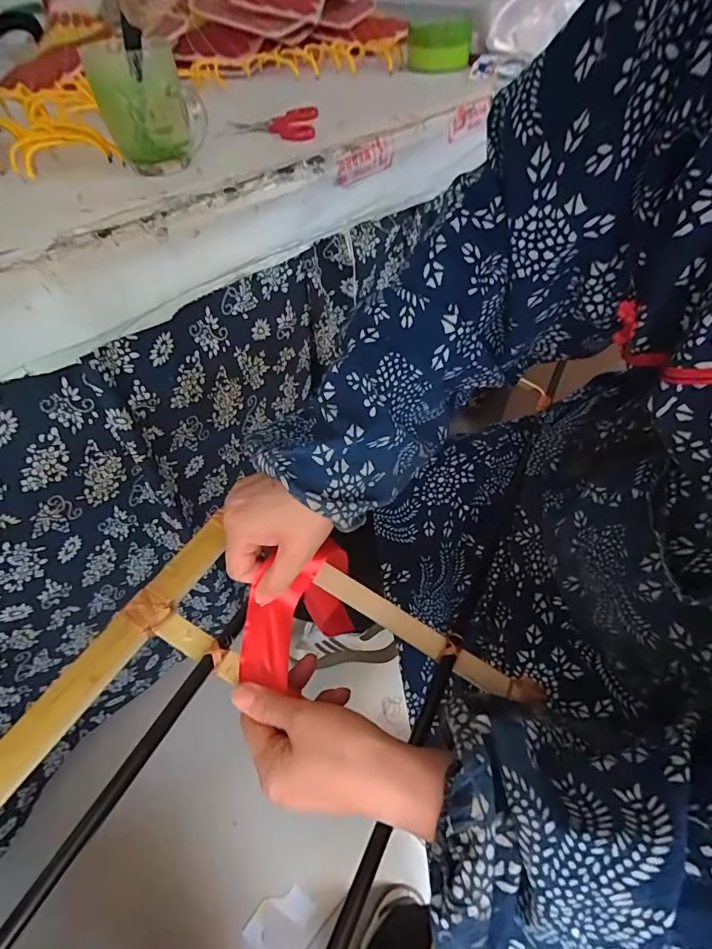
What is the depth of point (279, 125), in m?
0.53
